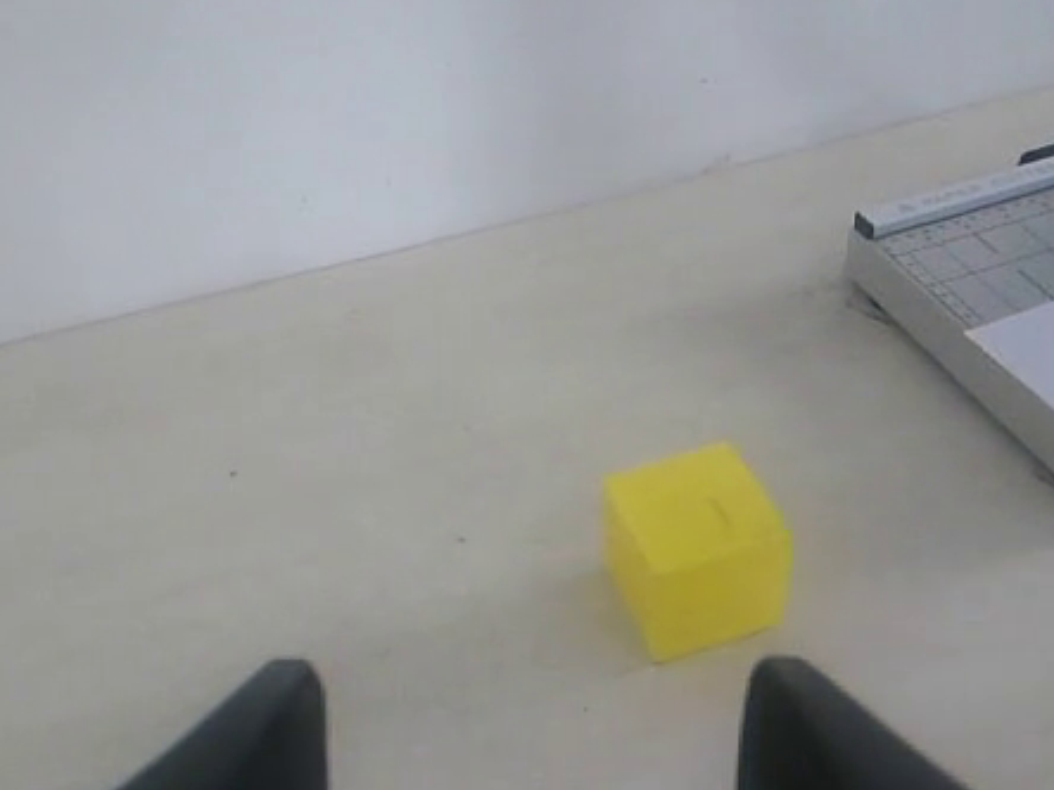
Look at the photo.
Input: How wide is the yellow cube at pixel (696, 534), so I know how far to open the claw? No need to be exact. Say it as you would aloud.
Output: Eight centimetres
